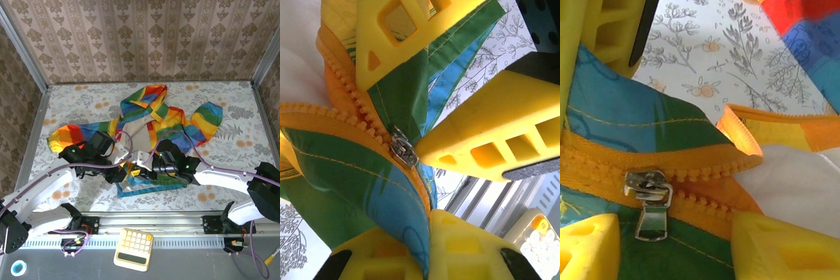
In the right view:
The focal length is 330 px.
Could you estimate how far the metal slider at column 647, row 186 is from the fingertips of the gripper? ~0.8in.
